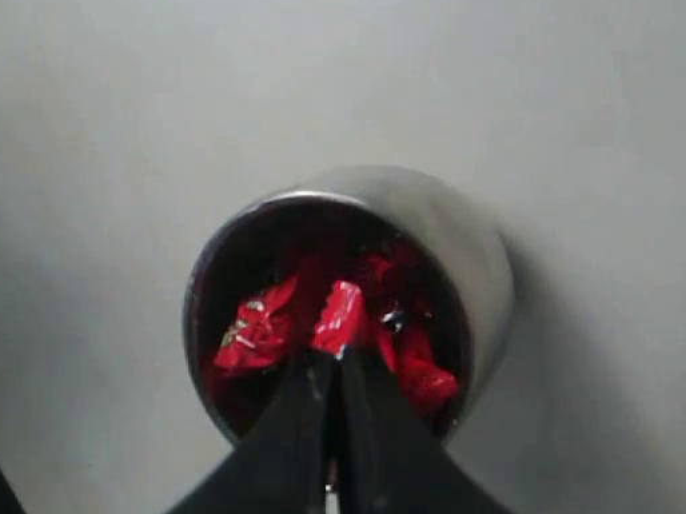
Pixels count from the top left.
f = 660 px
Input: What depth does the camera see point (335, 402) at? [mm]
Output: About 103mm.
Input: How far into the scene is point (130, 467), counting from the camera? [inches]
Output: About 10.5in.
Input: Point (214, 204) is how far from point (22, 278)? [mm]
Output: About 97mm.
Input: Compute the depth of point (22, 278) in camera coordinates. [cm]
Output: About 27.3cm.
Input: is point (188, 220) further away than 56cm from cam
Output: No.
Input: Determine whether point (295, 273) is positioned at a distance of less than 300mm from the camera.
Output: Yes.
